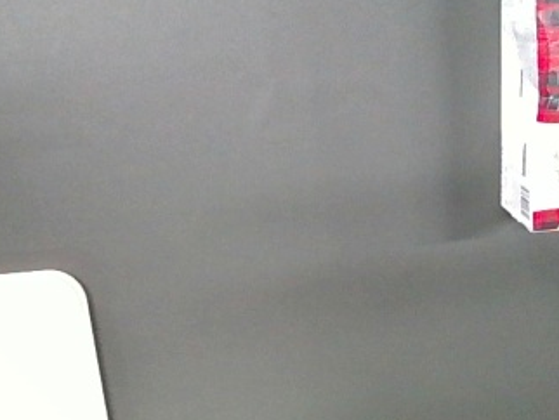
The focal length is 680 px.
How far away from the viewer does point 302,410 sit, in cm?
Depth: 64.6 centimeters.
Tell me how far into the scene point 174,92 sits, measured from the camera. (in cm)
It's about 55.3 centimeters away.
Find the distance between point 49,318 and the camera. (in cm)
It's roughly 60.1 centimeters from the lens.
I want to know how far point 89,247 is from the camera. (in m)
About 0.585 meters from the camera.
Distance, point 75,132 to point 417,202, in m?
Close to 0.298 meters.
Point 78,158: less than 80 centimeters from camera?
yes
